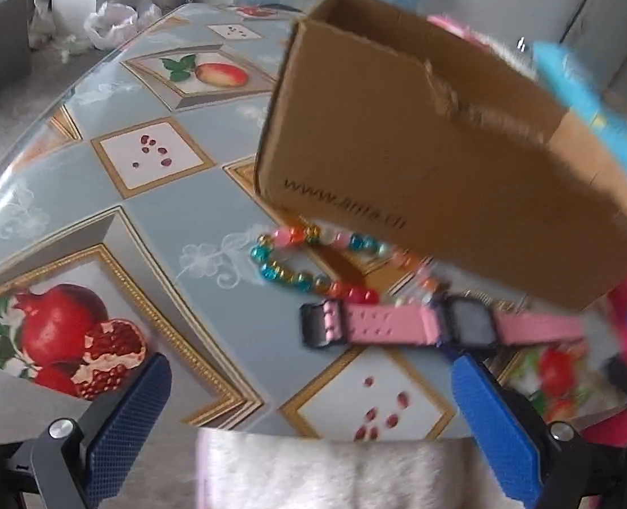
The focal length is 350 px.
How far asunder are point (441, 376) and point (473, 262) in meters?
0.090

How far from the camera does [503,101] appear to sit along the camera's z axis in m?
0.326

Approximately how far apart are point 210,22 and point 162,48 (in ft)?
0.422

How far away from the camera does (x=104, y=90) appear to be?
24.5 cm

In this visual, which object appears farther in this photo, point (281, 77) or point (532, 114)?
point (532, 114)

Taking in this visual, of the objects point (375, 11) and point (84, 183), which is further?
point (375, 11)

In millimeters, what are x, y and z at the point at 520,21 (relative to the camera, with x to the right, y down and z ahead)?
(1398, -1578, 1643)

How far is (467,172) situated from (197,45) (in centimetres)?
34.0

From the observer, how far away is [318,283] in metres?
0.186

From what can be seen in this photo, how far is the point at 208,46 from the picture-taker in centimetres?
34.4

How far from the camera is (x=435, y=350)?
190mm

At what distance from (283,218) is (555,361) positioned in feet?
0.756

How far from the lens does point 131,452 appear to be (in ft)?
0.243

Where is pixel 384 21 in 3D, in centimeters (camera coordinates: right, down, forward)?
(6.7, -21.9, 26.9)

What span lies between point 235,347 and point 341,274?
77 mm

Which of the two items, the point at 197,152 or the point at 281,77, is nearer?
the point at 281,77

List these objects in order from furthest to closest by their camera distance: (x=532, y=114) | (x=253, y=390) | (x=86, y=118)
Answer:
1. (x=532, y=114)
2. (x=86, y=118)
3. (x=253, y=390)

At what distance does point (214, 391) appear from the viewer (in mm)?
141

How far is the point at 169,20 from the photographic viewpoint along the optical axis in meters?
0.382

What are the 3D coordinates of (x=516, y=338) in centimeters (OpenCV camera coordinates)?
(13.6, 5.5, 20.1)

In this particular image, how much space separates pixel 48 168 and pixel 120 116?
75 mm

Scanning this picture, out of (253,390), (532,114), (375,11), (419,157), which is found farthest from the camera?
(532,114)

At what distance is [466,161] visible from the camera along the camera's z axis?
172 millimetres
